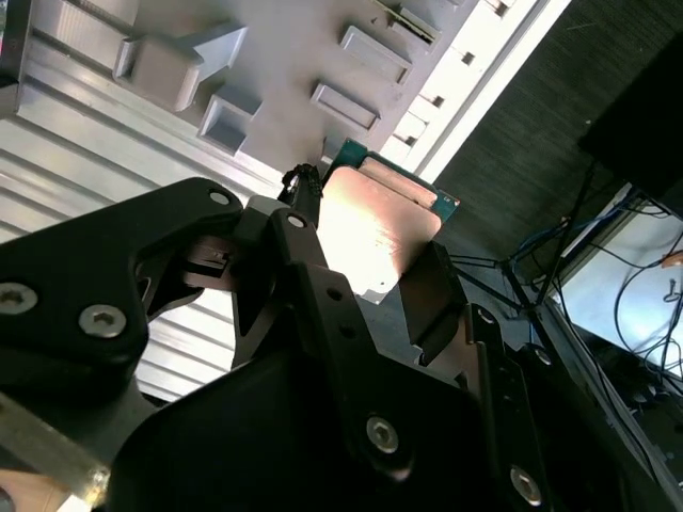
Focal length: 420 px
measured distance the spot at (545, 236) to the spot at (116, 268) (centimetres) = 138.2
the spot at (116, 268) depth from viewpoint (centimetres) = 7.4
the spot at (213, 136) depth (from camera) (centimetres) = 33.3
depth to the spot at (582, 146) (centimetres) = 118.9
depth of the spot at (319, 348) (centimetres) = 7.6
